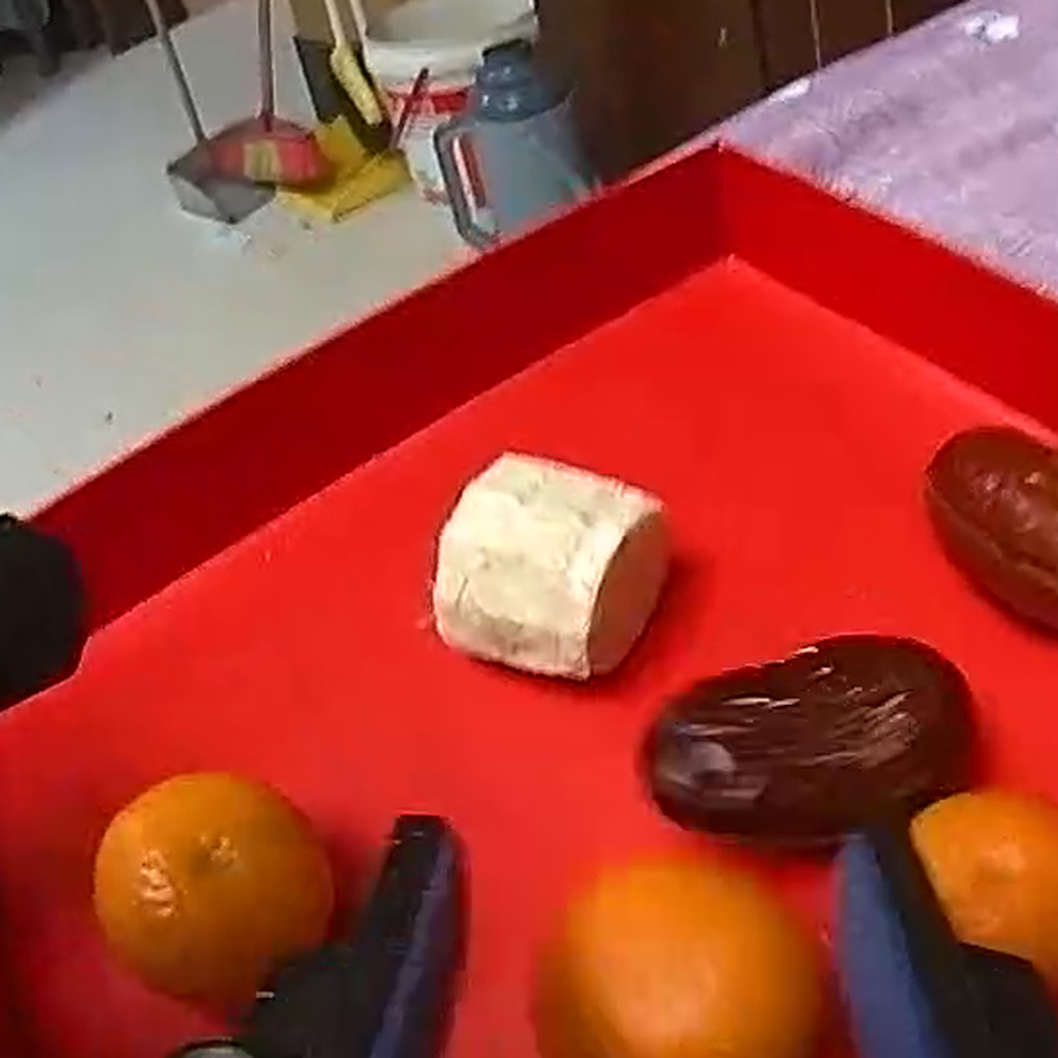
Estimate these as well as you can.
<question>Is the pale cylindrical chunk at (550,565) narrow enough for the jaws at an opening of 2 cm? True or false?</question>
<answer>False</answer>
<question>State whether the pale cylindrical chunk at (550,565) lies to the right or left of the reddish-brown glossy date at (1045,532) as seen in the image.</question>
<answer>left</answer>
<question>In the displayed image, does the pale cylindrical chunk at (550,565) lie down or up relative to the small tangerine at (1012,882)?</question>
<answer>up</answer>
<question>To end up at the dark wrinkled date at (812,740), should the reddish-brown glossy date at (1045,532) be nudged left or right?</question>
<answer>left</answer>
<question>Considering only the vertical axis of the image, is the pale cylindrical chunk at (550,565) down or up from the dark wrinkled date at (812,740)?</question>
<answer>up</answer>
